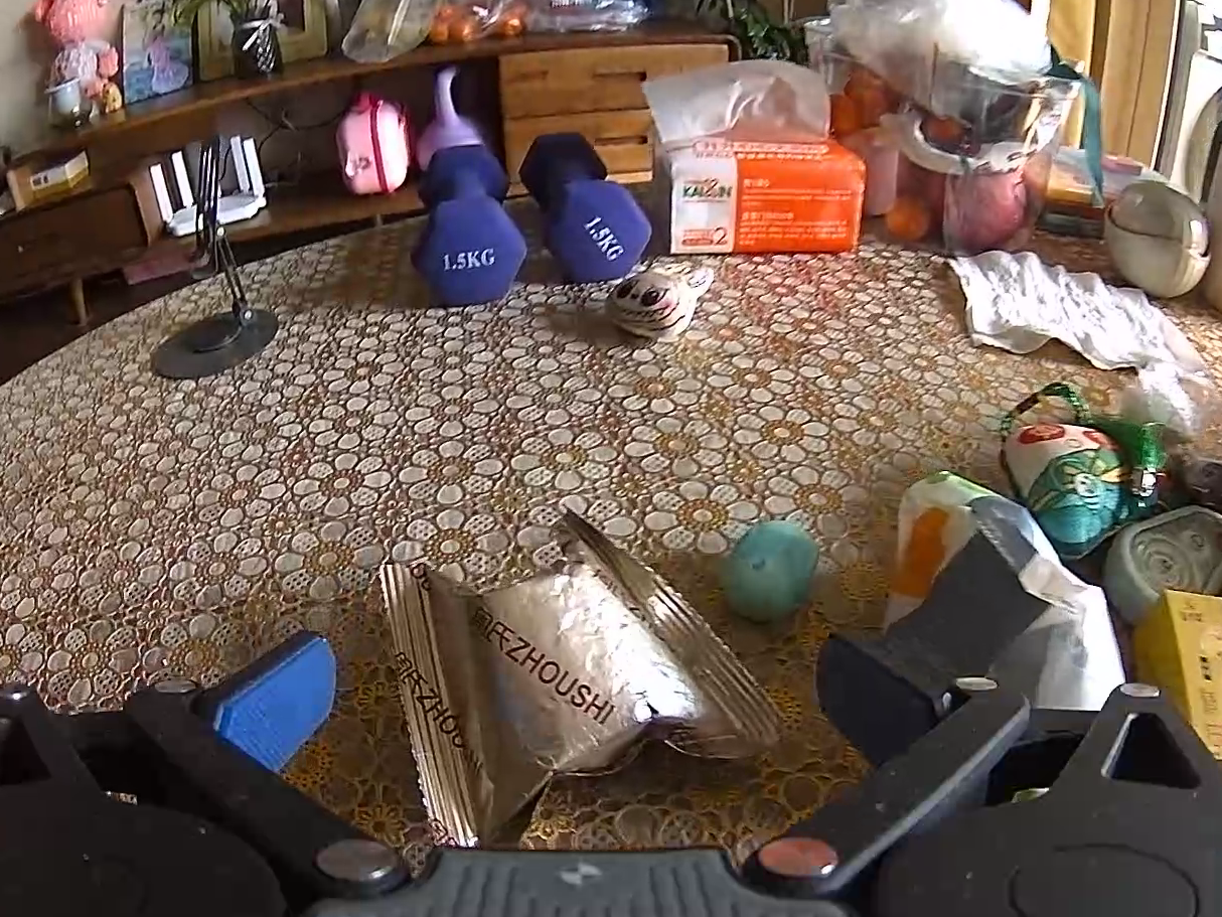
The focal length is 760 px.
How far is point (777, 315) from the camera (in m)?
0.412
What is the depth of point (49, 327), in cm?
151.4
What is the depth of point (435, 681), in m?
0.194
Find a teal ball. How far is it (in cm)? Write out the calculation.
Pixel: (767, 575)
Edge pixels: (725, 559), (811, 581)
Size in pixels = sqrt((811 - 725)^2 + (581 - 559)^2) = 89 px
True size ≈ 3.0 cm
Depth = focal length * true size / size in pixels = 760 * 3.0 / 89 = 25.6 cm
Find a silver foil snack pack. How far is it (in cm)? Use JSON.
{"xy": [549, 674], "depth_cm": 18.9}
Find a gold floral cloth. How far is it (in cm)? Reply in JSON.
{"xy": [108, 529], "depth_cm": 29.7}
